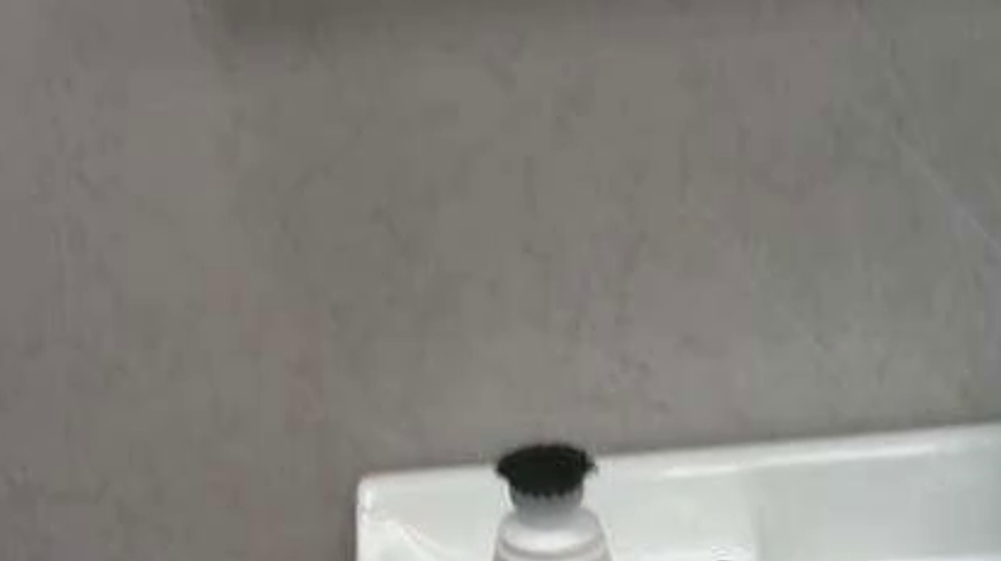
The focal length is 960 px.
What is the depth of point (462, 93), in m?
0.489
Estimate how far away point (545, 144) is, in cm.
49.6
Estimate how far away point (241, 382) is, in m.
0.534
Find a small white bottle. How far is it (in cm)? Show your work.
Location: (550, 554)
Edges: (494, 552), (608, 552)
Apparent size = 608 - 494 = 114 px
Actual size ≈ 4.0 cm
Distance from the camera = focal length * actual size / apparent size = 960 * 4.0 / 114 = 33.7 cm
